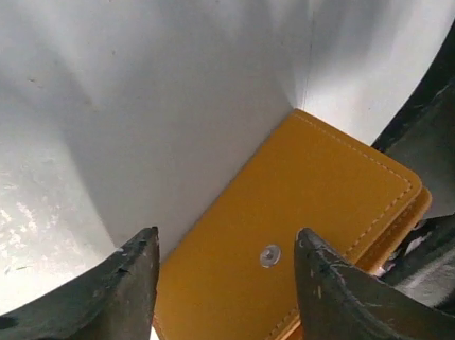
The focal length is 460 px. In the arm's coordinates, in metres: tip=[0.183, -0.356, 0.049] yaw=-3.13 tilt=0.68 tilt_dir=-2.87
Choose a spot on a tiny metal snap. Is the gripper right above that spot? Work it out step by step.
Tiny metal snap: pixel (269, 254)
Where the gripper would land: (159, 174)
Error right in the image ≈ 0.022 m
Error up in the image ≈ -0.024 m
Image right, in the arm's axes = (cos(yaw), sin(yaw)) = (cos(-3.13), sin(-3.13)) = (-1.000, -0.012)
Image up, in the arm's axes = (-sin(yaw), cos(yaw)) = (0.012, -1.000)
Move = error right × image right + error up × image up = 0.022 × (-1.000, -0.012) + (-0.024) × (0.012, -1.000) = (-0.022, 0.024) m
Target = tip + move = (0.183, -0.356) + (-0.022, 0.024) = (0.161, -0.332) m
Distance to move = √((-0.022)² + 0.024²) = 0.033 m
Lined up (within 0.02 m)? 0.033 ≥ 0.02, so no
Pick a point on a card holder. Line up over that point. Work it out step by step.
Card holder: pixel (316, 182)
Where the gripper would land: (159, 174)
Error right in the image ≈ 0.049 m
Error up in the image ≈ -0.006 m
Image right, in the arm's axes = (cos(yaw), sin(yaw)) = (cos(-3.13), sin(-3.13)) = (-1.000, -0.012)
Image up, in the arm's axes = (-sin(yaw), cos(yaw)) = (0.012, -1.000)
Move = error right × image right + error up × image up = 0.049 × (-1.000, -0.012) + (-0.006) × (0.012, -1.000) = (-0.049, 0.005) m
Target = tip + move = (0.183, -0.356) + (-0.049, 0.005) = (0.134, -0.351) m
Distance to move = √((-0.049)² + 0.005²) = 0.049 m
Lined up to begin with (within 0.02 m)? 0.049 ≥ 0.02, so no
